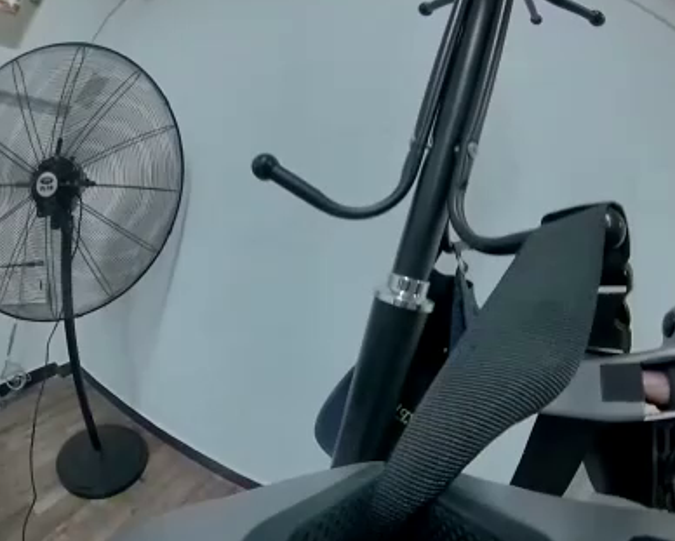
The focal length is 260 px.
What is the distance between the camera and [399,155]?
63.5 centimetres

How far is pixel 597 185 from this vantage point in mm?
481

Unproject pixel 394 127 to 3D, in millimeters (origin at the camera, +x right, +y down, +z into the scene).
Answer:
(128, -361, 640)

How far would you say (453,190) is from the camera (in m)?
0.188

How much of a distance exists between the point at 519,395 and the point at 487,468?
2.706 ft

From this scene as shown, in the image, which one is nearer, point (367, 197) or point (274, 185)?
point (367, 197)

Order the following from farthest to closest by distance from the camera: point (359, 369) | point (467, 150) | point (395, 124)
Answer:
point (395, 124)
point (359, 369)
point (467, 150)

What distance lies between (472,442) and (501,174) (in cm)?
67.4

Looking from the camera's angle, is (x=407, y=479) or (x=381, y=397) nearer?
(x=407, y=479)

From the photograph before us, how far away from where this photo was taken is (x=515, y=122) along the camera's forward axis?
0.550 m

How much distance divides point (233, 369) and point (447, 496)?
875 mm

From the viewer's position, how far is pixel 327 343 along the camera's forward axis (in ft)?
2.291

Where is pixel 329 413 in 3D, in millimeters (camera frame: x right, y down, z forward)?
(-14, 170, 288)

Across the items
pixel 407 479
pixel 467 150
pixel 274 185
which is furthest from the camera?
pixel 274 185

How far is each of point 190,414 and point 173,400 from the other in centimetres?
10.1

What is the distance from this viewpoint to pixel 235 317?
797 mm

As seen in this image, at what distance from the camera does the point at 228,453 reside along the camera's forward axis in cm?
85.4

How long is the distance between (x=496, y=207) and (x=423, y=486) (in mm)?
651

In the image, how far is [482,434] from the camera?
0.060 meters

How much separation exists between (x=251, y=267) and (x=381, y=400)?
64.6cm

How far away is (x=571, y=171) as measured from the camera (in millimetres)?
505

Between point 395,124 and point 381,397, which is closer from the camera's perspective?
point 381,397

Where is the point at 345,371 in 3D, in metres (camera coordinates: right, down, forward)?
(0.016, 0.273, 0.683)
